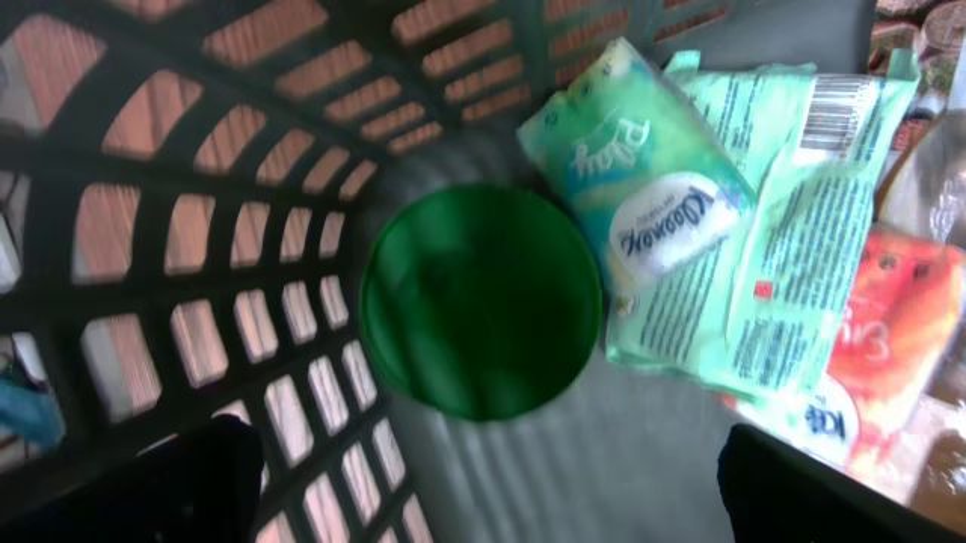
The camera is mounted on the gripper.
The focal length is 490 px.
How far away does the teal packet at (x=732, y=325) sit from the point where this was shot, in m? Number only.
0.162

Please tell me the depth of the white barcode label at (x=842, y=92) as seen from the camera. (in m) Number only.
0.153

